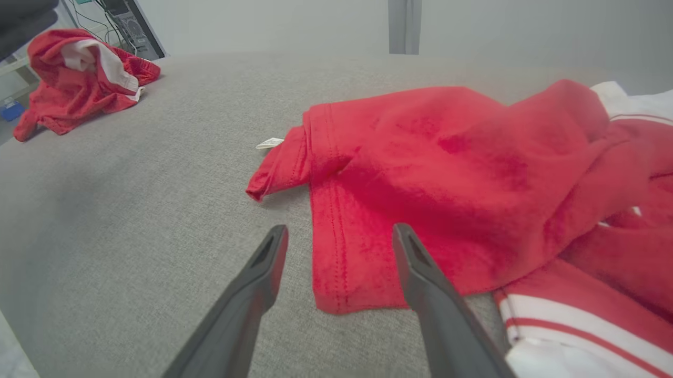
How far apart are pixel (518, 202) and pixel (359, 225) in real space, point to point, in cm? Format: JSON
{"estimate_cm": 7.8}
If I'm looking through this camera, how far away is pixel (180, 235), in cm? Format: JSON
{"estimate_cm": 17.7}
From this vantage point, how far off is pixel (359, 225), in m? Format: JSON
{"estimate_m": 0.150}
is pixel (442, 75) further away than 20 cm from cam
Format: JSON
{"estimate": true}
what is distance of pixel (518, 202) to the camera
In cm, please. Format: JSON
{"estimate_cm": 10.8}
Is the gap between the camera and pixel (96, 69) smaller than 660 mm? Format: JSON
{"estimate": true}
